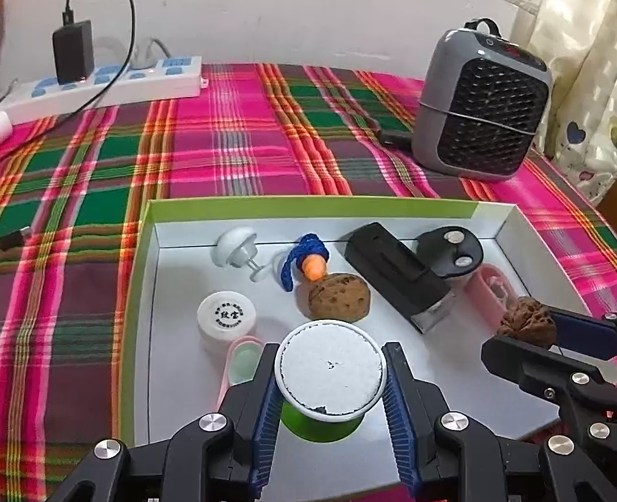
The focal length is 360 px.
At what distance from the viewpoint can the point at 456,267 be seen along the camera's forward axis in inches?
7.68

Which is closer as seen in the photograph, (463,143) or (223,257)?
(223,257)

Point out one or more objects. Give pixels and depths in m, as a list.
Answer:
- white knob (234, 245): 0.178 m
- grey heater (482, 105): 0.246 m
- power strip (157, 83): 0.322 m
- white lid (330, 369): 0.103 m
- blue-and-orange charm (310, 259): 0.181 m
- white capped jar (226, 317): 0.151 m

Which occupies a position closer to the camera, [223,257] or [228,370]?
[228,370]

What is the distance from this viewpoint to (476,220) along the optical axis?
23.0cm

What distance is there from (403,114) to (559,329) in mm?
326

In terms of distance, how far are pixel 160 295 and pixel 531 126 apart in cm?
31.4

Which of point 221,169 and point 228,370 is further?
point 221,169

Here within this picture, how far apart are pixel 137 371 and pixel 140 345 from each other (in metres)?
0.014

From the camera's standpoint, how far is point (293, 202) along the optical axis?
0.629 ft

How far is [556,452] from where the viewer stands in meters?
0.057

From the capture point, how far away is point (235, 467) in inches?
2.72

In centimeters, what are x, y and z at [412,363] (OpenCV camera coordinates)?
(5.2, 5.7, 16.9)

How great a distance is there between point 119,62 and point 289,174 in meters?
0.399

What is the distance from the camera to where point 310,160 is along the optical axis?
0.282 meters

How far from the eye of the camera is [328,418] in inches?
3.67

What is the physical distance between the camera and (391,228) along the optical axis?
22.0 centimetres

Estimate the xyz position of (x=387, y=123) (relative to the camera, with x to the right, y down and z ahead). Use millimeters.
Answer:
(85, -141, 369)
